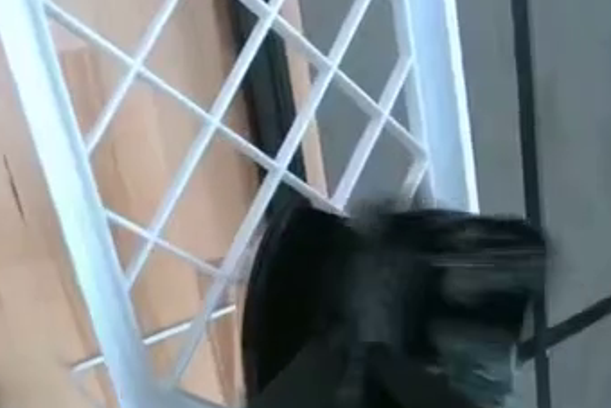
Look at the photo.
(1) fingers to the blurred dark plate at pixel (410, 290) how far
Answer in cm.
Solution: Estimated at 1.8 cm.
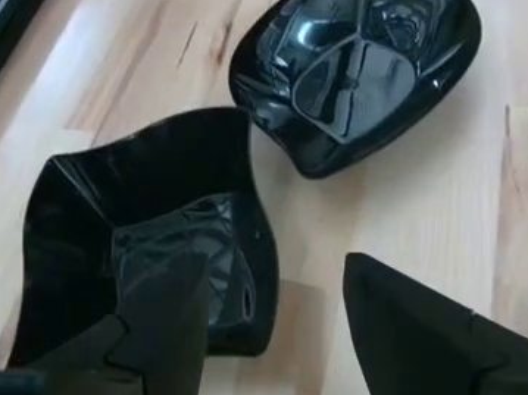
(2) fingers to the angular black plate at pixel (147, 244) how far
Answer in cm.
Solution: Estimated at 8.9 cm.
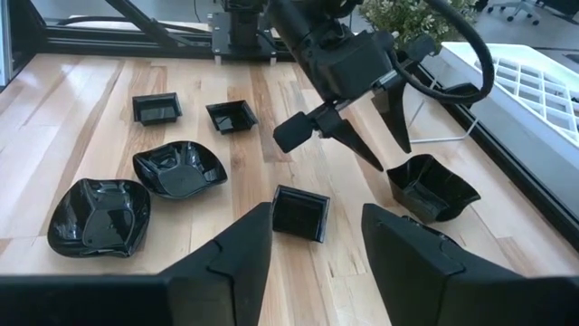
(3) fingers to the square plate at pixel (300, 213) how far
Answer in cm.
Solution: Estimated at 22.5 cm.
